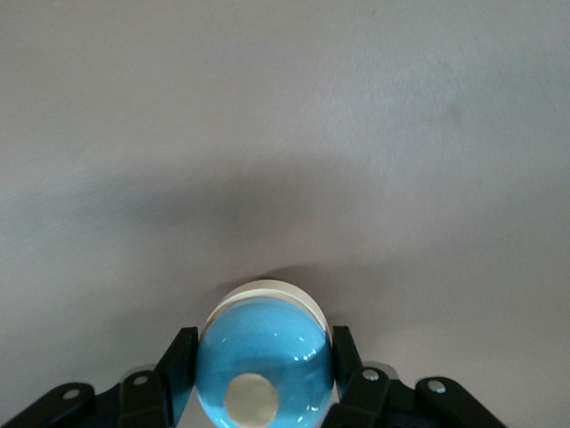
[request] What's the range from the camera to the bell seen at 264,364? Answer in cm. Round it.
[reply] 12 cm
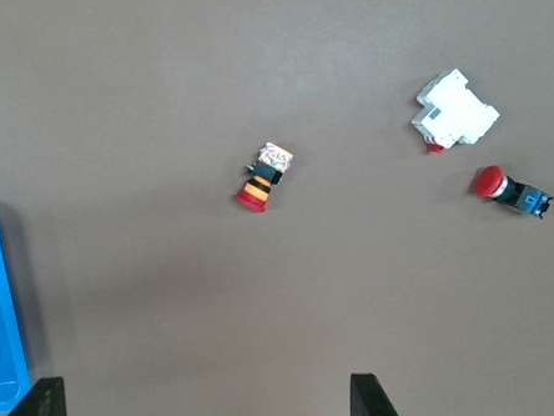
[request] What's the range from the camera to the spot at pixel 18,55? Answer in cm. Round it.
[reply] 53 cm
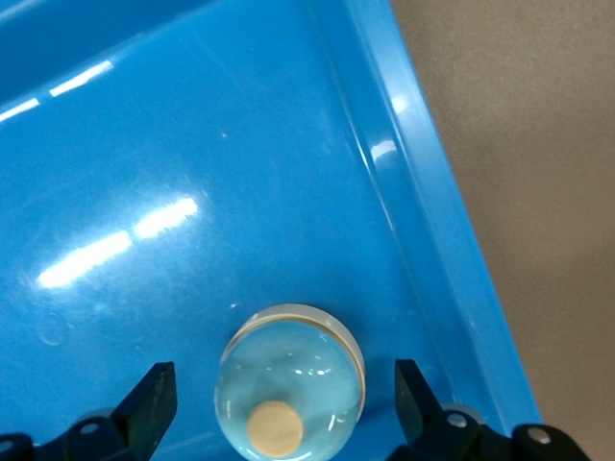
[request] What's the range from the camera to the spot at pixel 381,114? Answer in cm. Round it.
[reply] 13 cm
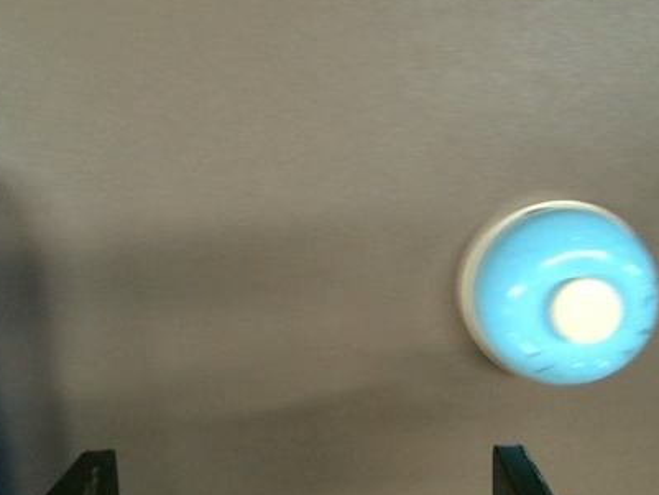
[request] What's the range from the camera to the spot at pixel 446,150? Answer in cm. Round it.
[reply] 22 cm
